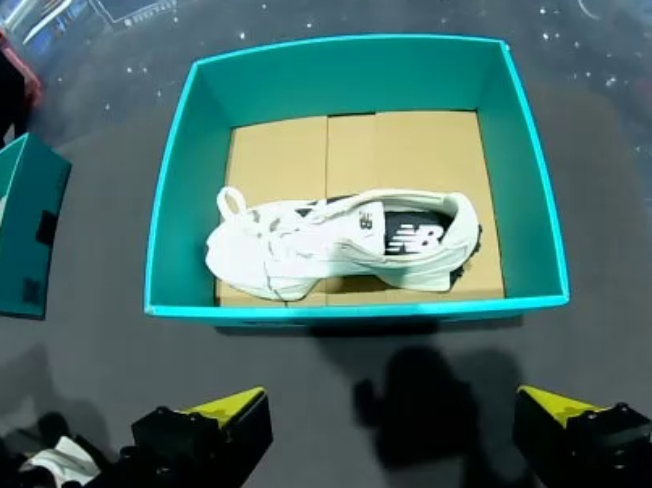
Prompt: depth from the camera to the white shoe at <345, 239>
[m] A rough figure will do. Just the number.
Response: 0.29

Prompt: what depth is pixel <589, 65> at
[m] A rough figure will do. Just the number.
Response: 0.45

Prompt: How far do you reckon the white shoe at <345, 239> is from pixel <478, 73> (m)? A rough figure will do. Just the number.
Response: 0.28

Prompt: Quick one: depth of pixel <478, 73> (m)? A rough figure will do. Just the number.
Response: 0.36

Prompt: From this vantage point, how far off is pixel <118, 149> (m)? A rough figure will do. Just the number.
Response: 0.53

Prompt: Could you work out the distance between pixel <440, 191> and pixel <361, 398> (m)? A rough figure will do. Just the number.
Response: 0.27

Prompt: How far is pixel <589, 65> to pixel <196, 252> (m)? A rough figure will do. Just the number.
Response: 0.73

